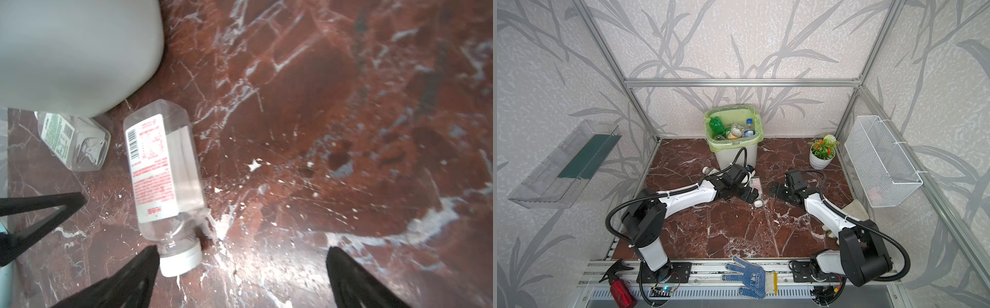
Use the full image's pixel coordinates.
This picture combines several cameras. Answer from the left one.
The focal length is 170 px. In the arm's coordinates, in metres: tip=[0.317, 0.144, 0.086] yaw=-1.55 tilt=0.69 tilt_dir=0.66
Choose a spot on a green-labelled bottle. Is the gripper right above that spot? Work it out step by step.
Green-labelled bottle: pixel (71, 141)
Going straight down, the gripper lands at: (274, 217)
Gap right in the picture ~ -0.267 m
Gap up in the picture ~ 0.080 m
Picture right, in the arm's axes = (cos(yaw), sin(yaw)) = (cos(-1.55), sin(-1.55)) = (0.021, -1.000)
Picture up, in the arm's axes = (-sin(yaw), cos(yaw)) = (1.000, 0.021)
Move = gap right * picture right + gap up * picture up = -0.267 * (0.021, -1.000) + 0.080 * (1.000, 0.021) = (0.074, 0.269) m
Target = tip + move = (0.317, 0.144) + (0.074, 0.269) = (0.391, 0.413) m
Length of the move = sqrt(0.074**2 + 0.269**2) = 0.279 m
Lined up (within 0.02 m)? 0.279 >= 0.02, so no
